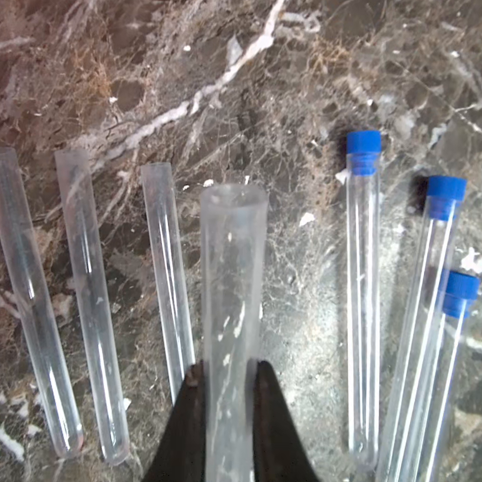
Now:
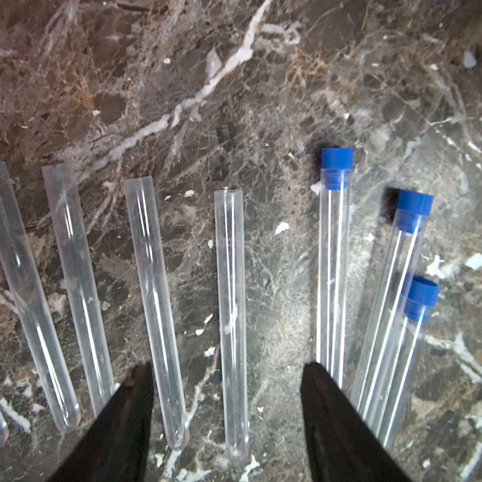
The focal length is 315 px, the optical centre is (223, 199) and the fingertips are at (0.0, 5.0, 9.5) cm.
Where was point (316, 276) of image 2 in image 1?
[344, 272]
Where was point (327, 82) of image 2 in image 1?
[349, 69]
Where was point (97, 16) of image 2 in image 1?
[118, 5]
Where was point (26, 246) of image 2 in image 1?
[32, 241]
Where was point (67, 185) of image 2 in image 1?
[80, 175]
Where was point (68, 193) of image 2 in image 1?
[80, 183]
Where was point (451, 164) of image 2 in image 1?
[479, 151]
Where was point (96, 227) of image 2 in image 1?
[108, 220]
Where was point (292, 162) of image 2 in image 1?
[316, 150]
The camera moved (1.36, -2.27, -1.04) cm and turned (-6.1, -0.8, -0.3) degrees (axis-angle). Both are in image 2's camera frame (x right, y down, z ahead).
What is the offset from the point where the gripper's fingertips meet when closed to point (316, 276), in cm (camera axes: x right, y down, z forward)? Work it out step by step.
Same point in image 1: (344, 272)
Lens distortion: small
With the camera's turn undone = (344, 272) rotated by (6.1, 0.8, 0.3) degrees = (346, 238)
Parallax in y = 238 - 276 = -38 px
Pixels from centre = 238 - 199 = 39 px
Depth = (focal length · move down - pixels from centre · move ahead) / parallax = (315 · (-2.27) - 39 · (-1.04)) / (-38) = (-715.05 - (-40.56)) / (-38) = -674.49 / (-38) = 17.7 cm
Right of the camera ≈ 5.2 cm
Down from the camera ≈ 4.1 cm
From the fingertips = (right, down, depth) - fingertips = (5.2, 4.1, 17.7) - (0.0, 5.0, 9.5) = (5.2, -0.9, 8.2) cm
Between the fingers? no
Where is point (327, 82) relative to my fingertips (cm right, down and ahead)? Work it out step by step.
Same point in image 1: (349, 69)
Lens distortion: small
With the camera's turn undone = (349, 69) rotated by (6.1, 0.8, 0.3) degrees = (362, 28)
Parallax in y = 28 - 82 = -54 px
Pixels from centre = 28 - 199 = -171 px
Depth = (focal length · move down - pixels from centre · move ahead) / parallax = (315 · (-2.27) - (-171) · (-1.04)) / (-54) = (-715.05 - 177.84) / (-54) = -892.89 / (-54) = 16.5 cm
Right of the camera ≈ 5.4 cm
Down from the camera ≈ -5.7 cm
From the fingertips = (right, down, depth) - fingertips = (5.4, -5.7, 16.5) - (0.0, 5.0, 9.5) = (5.4, -10.7, 7.0) cm
Between the fingers? no
